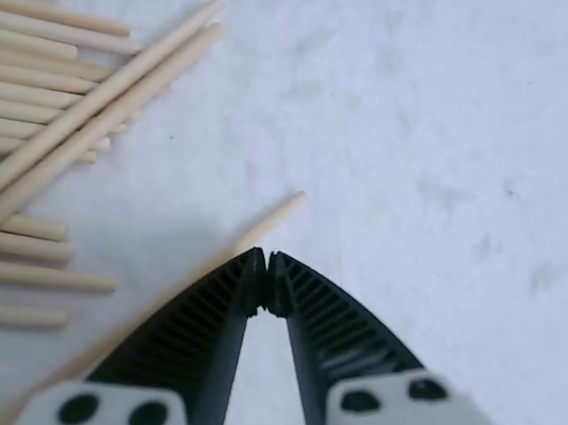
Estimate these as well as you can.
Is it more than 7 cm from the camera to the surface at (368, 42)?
yes

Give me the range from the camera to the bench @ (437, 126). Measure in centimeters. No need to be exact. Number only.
17

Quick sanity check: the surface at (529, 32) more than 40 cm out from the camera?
no

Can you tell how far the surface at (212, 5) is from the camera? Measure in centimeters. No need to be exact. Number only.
15

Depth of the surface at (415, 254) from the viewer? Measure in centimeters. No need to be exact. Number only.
16

